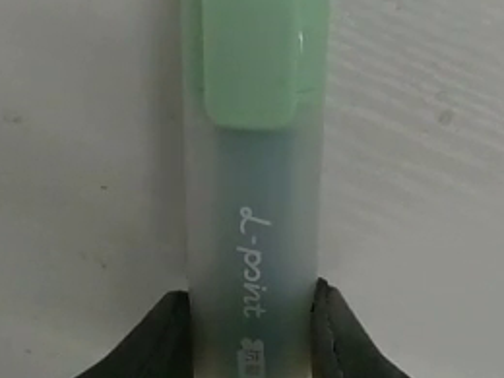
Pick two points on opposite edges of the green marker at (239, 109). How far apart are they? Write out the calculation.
True span ~ 2.3 cm
Edge pixels: (187, 109), (320, 109)
Span in the image = 320 - 187 = 133 px
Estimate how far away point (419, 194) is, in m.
0.153
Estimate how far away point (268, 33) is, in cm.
12.3
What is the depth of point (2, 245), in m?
0.153
